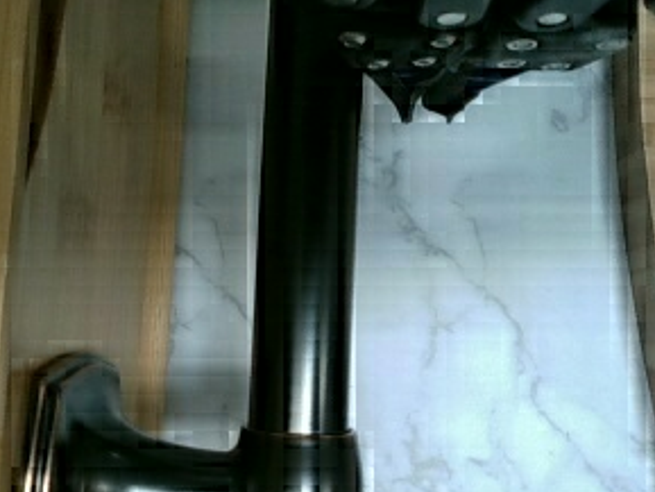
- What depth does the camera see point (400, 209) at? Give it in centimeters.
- I'd say 21 cm.
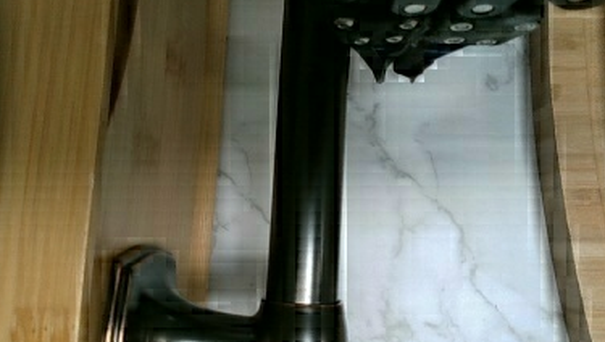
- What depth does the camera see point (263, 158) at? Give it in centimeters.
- I'd say 21 cm.
